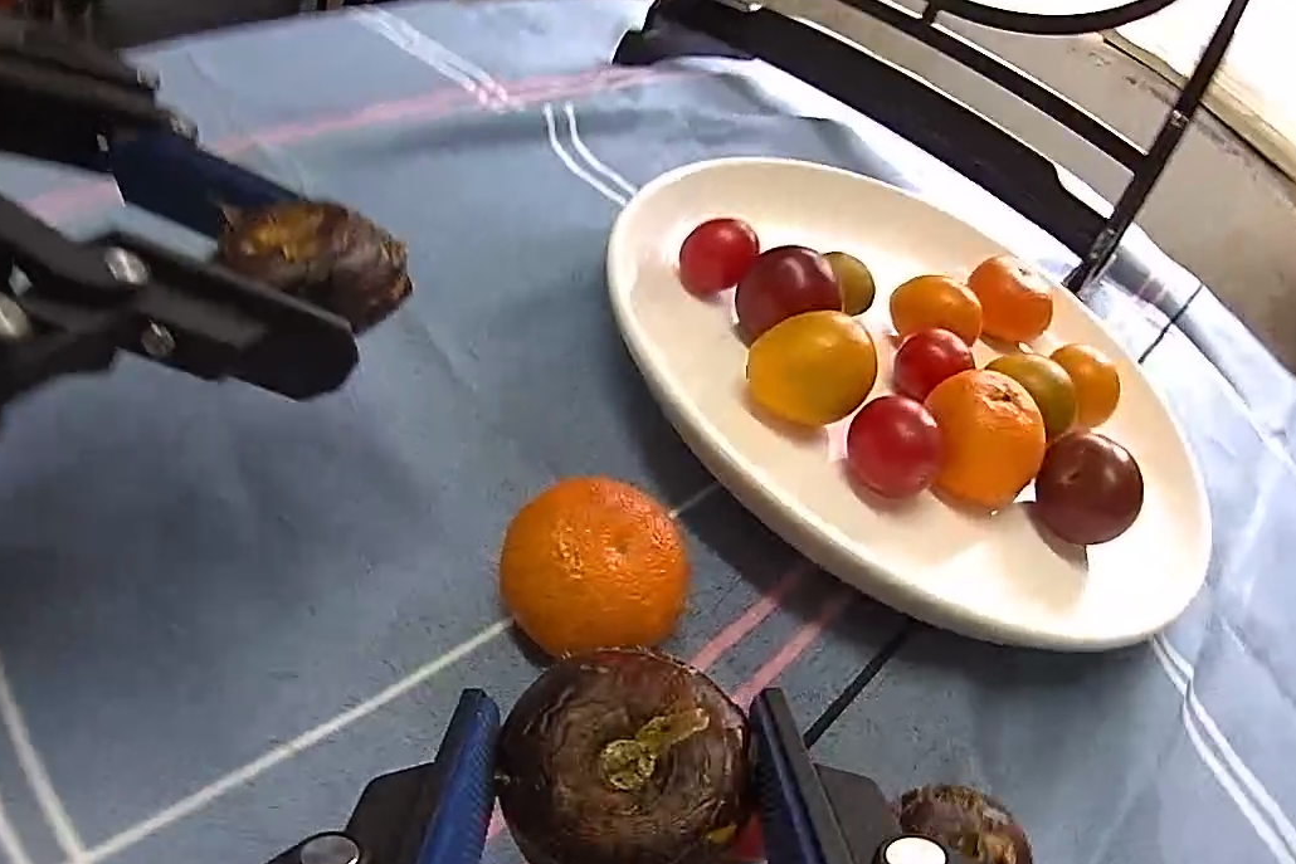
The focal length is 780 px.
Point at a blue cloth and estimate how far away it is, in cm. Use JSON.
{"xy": [134, 636], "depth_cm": 15.6}
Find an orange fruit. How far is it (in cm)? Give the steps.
Location: (595, 569)
Edge pixels: (499, 575), (685, 553)
Apparent size = √((685 - 499)² + (575 - 553)²) = 187 px
Real size ≈ 4.3 cm
Distance = focal length × real size / apparent size = 780 × 4.3 / 187 = 17.9 cm
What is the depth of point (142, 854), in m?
0.126
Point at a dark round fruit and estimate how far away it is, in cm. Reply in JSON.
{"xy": [623, 767], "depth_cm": 10.9}
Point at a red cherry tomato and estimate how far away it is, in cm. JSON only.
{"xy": [721, 250], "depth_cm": 27.0}
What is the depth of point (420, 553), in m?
0.194
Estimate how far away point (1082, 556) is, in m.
0.245
